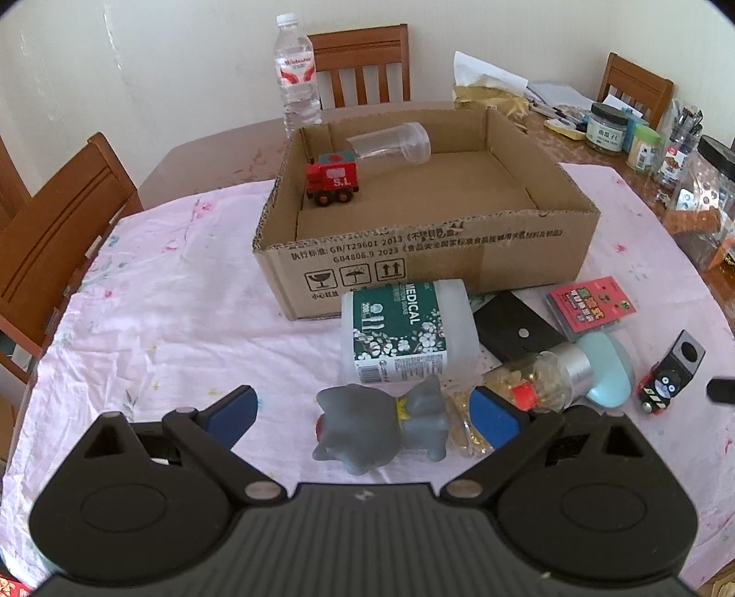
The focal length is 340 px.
is the camera less than 13 centimeters away from point <570, 384>
Yes or no?
No.
Point <625, 459> or point <449, 42>, which one's closer?
Point <625, 459>.
Locate a red toy train with one point.
<332, 181>
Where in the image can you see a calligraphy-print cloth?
Can't see any calligraphy-print cloth.
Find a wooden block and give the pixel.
Not in view.
Tell me the distance between the white medical bottle at <400, 335> and point <600, 541>.
16.6 centimeters.
